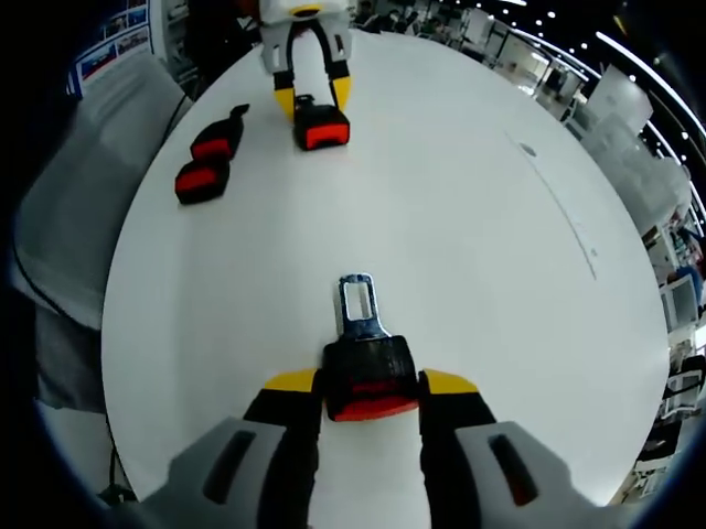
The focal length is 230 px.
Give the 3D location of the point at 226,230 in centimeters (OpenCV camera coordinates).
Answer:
(-10.9, -3.2, 16.6)

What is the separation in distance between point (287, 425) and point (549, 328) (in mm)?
220

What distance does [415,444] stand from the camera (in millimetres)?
115

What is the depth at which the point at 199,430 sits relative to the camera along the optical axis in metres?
0.100

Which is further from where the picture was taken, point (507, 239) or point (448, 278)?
point (507, 239)

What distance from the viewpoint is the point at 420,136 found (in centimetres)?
25.1

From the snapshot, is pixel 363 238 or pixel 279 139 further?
pixel 279 139

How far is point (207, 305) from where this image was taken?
139mm

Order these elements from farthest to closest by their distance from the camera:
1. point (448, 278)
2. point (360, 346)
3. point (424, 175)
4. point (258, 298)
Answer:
point (424, 175)
point (448, 278)
point (258, 298)
point (360, 346)

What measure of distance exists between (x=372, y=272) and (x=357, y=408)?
0.301 ft

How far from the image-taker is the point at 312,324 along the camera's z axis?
144 mm

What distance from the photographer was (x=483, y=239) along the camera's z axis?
18.9 centimetres

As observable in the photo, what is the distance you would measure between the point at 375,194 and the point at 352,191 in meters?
0.020

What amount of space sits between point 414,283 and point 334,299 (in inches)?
2.24

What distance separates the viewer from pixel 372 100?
288mm

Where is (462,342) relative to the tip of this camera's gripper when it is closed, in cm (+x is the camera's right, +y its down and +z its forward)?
(6.8, -1.1, 2.2)

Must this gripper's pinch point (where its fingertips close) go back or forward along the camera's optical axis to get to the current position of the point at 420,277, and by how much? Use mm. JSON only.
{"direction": "forward", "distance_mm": 40}

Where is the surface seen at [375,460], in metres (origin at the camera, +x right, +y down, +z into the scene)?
(0.009, 0.119, 0.109)

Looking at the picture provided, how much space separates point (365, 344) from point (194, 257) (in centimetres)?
15.0

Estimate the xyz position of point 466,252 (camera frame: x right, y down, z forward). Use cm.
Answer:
(8.7, -1.4, 18.0)

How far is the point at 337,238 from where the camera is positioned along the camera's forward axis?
6.79 inches

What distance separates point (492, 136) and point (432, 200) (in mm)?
236

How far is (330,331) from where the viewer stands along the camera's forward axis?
0.469 ft

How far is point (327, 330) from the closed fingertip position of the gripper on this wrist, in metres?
0.039

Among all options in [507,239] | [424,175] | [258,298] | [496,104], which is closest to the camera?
[258,298]

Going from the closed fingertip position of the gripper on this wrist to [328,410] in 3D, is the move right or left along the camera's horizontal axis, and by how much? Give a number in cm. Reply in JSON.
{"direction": "left", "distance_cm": 2.1}

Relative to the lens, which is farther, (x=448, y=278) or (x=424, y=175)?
(x=424, y=175)
